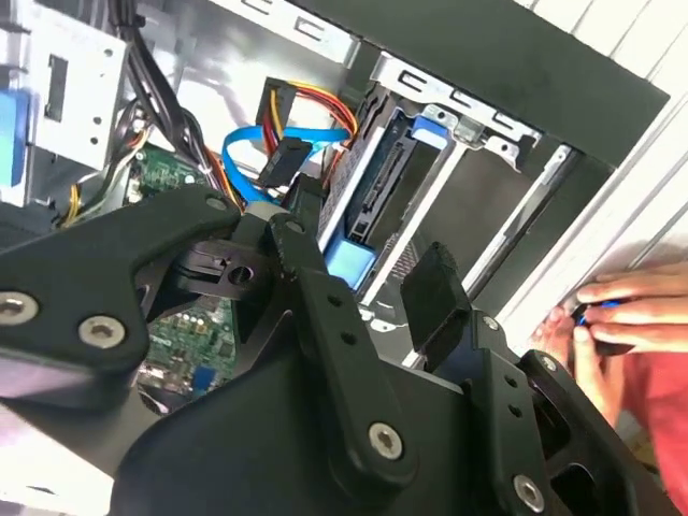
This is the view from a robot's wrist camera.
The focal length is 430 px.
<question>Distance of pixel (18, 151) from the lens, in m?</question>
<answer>0.192 meters</answer>
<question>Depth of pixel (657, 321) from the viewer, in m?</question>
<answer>0.387 meters</answer>
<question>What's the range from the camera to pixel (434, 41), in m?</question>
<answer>0.167 meters</answer>
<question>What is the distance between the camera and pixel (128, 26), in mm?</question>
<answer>194 millimeters</answer>
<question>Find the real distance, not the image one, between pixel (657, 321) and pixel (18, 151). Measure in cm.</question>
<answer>49.0 centimeters</answer>
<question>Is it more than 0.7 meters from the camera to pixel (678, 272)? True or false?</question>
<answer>False</answer>
